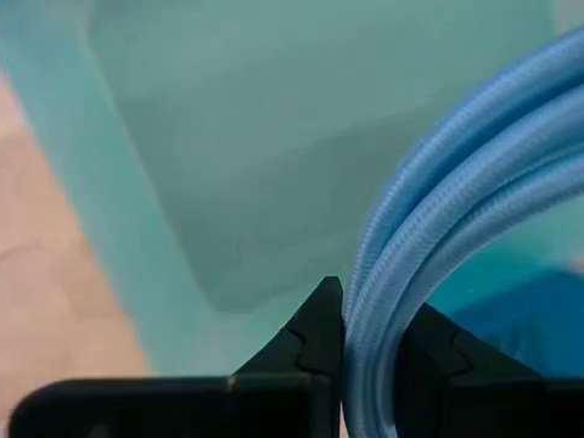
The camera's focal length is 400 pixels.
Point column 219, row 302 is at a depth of 217 mm.
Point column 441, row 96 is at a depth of 206 mm.
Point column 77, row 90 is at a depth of 196 mm.
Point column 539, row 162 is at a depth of 64 mm.
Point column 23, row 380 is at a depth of 218 mm.
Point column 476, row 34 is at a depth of 201 mm.
